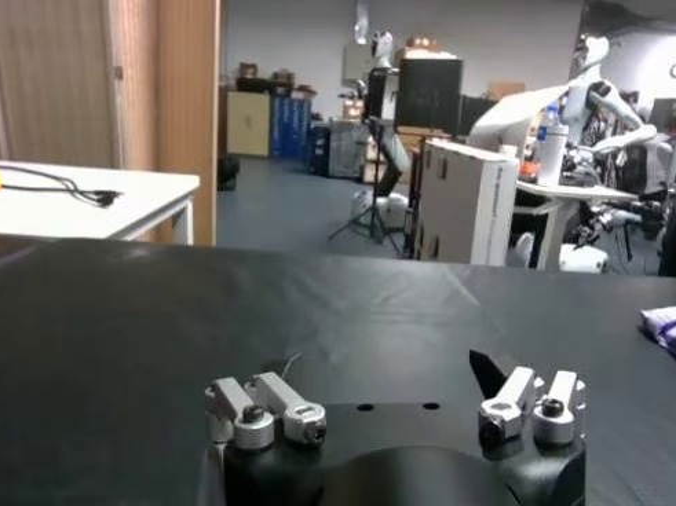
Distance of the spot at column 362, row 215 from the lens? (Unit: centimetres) 389.9 centimetres
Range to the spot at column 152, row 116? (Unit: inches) 83.2 inches
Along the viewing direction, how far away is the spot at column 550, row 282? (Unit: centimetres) 57.8 centimetres
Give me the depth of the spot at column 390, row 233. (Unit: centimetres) 379.6 centimetres
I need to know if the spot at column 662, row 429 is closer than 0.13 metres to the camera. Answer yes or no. no
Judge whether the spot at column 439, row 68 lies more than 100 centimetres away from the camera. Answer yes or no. yes
